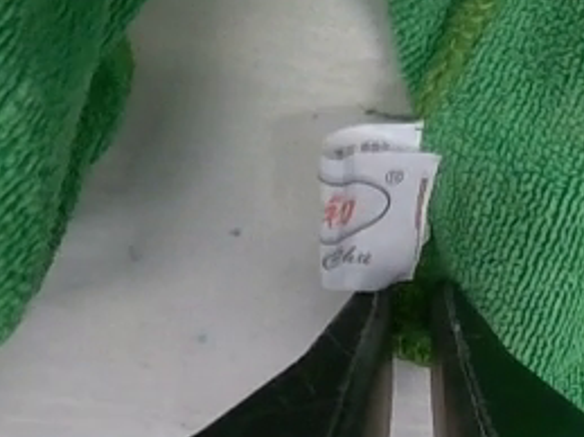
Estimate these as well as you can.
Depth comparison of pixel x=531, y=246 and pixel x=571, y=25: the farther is pixel x=531, y=246.
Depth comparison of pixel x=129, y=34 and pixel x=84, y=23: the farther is pixel x=129, y=34.
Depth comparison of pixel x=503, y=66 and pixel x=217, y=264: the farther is pixel x=217, y=264.
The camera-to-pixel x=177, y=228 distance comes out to 14.3 centimetres.
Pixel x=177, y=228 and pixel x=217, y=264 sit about 0.9 centimetres from each other.
